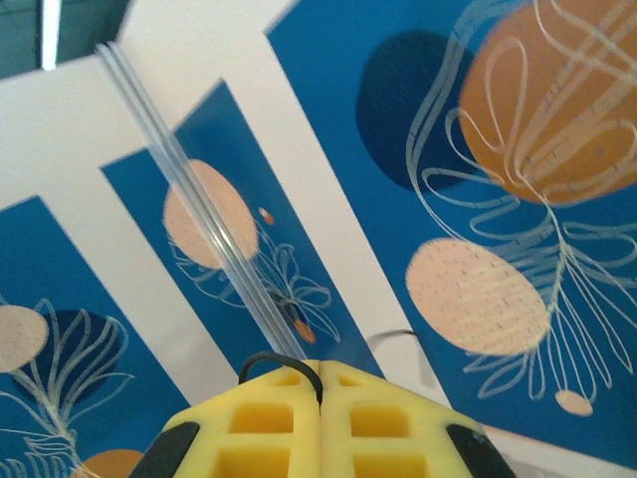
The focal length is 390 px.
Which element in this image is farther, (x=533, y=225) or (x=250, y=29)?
(x=250, y=29)

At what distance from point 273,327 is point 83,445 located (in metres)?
0.401

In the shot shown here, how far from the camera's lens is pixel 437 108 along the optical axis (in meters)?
0.368

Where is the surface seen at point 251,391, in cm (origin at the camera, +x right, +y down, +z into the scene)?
(-1.3, 2.9, 7.5)

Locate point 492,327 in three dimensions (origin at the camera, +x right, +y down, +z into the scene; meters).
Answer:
(0.208, 0.105, 0.462)

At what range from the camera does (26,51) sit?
9.750ft

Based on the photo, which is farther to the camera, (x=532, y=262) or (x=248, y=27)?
(x=248, y=27)

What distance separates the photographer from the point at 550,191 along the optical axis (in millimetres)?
336

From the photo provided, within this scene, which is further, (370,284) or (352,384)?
(370,284)

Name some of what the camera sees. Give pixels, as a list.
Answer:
- thin cable (264,357)

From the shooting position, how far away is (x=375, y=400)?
0.235ft

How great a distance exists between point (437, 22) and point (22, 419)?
2.592ft

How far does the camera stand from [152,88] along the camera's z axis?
0.721 m

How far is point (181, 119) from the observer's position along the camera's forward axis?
709 millimetres

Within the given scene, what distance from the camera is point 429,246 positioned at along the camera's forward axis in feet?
1.521

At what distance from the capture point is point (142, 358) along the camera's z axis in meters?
0.726

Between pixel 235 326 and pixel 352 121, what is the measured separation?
55.3cm

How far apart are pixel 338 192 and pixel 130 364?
509 mm
